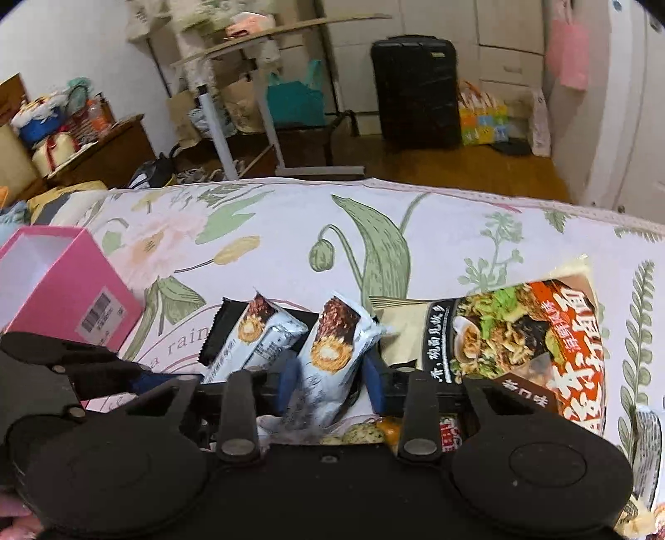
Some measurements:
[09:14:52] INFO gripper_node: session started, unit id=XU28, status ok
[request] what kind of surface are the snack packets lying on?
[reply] They're on a pale cloth printed with flowers and leaves.
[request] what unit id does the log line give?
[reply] the unit id is XU28
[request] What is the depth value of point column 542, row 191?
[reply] 38.4 inches.
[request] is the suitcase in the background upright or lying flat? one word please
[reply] upright
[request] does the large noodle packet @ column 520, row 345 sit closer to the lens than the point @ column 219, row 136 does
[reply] Yes.
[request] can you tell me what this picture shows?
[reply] A black gripper is in front of some wrapped snack bars and a noodle packet on a patterned cloth, with a cluttered room behind.
